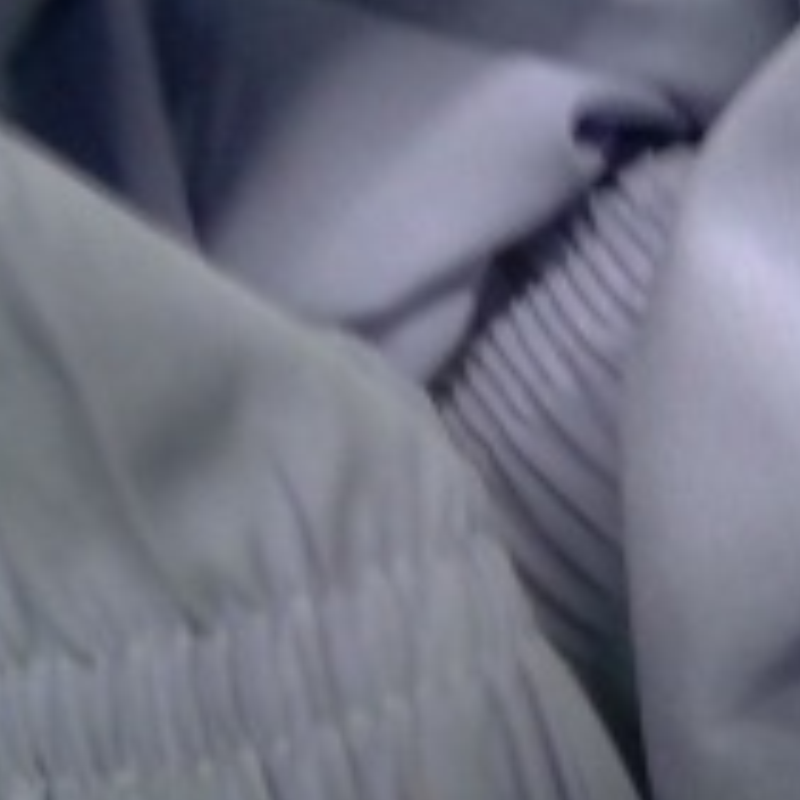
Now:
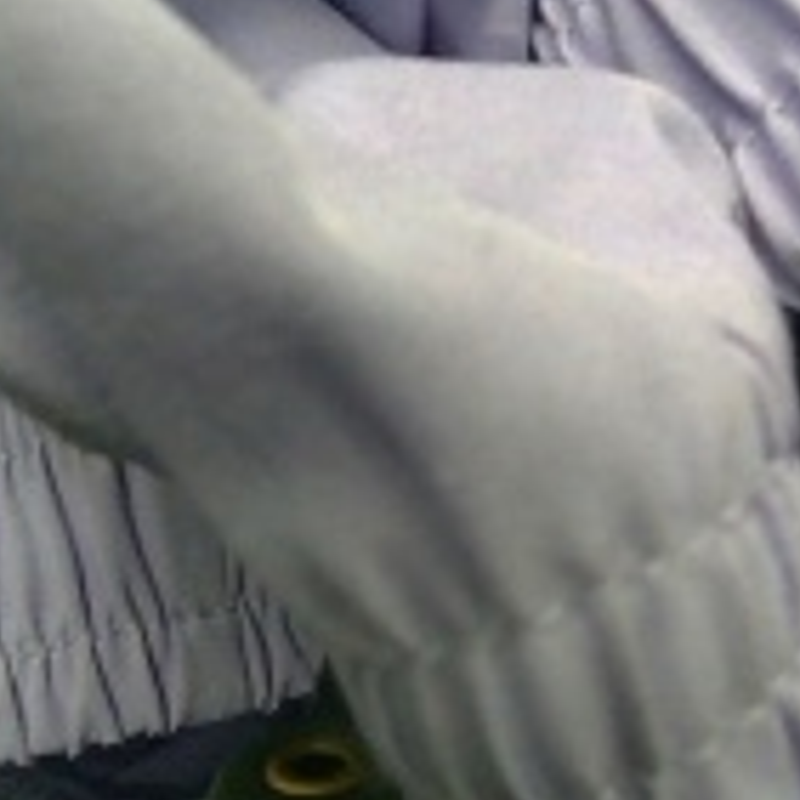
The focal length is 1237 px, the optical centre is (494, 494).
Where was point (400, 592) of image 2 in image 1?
moved
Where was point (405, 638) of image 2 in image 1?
moved
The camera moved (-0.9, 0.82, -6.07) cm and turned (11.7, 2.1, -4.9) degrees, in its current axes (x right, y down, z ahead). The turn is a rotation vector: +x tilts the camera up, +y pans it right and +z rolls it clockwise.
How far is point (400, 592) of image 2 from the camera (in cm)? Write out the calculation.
Match in image 1: it moved, so can't triangulate
Depth ≈ 5.7 cm
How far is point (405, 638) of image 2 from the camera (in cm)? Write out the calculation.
Match in image 1: it moved, so can't triangulate
Depth ≈ 5.8 cm
